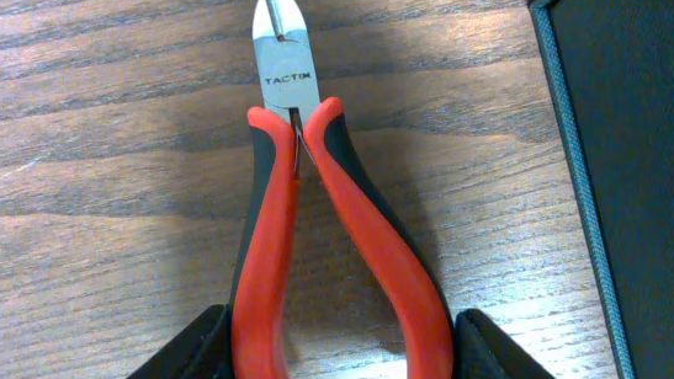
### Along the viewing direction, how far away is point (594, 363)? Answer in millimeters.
107mm

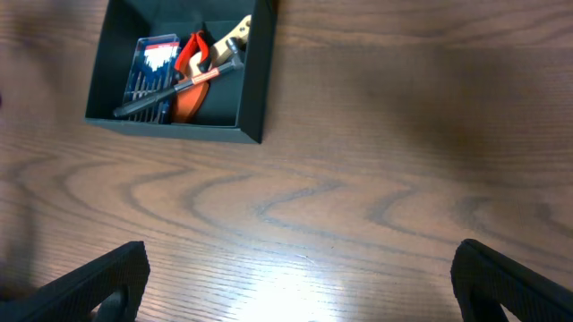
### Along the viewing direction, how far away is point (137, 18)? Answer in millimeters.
404mm

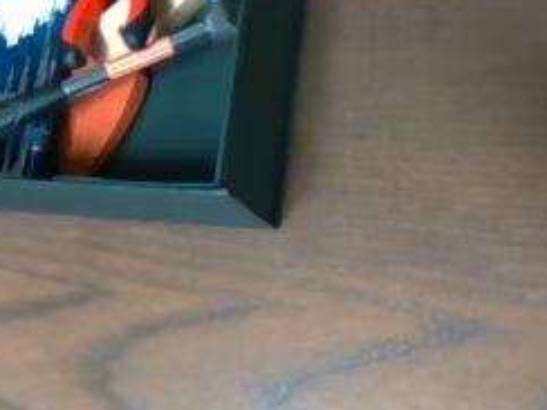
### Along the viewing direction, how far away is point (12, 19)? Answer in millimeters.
426mm

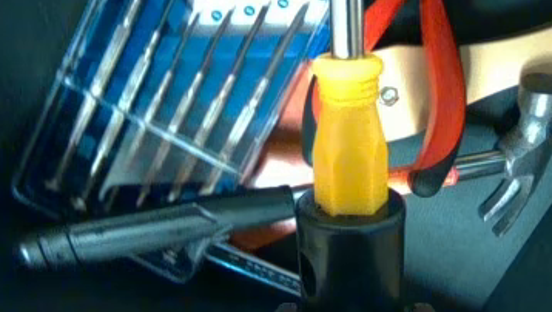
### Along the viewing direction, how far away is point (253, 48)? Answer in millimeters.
170mm

